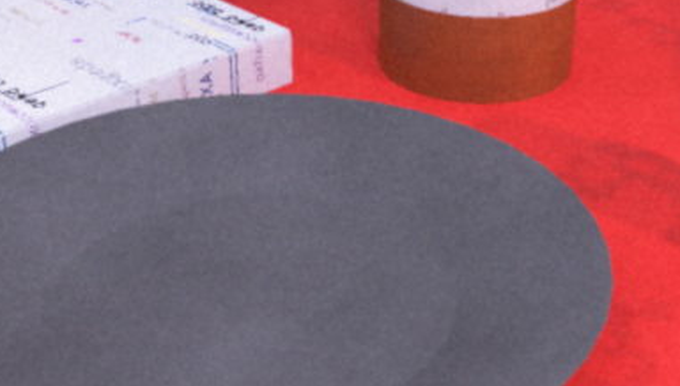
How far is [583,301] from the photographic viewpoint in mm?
393

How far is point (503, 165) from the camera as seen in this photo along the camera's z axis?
46.8 centimetres

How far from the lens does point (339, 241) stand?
17.85 inches

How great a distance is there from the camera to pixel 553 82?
1.850ft

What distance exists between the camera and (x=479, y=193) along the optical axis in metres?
0.462

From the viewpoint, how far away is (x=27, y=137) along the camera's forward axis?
0.489 m
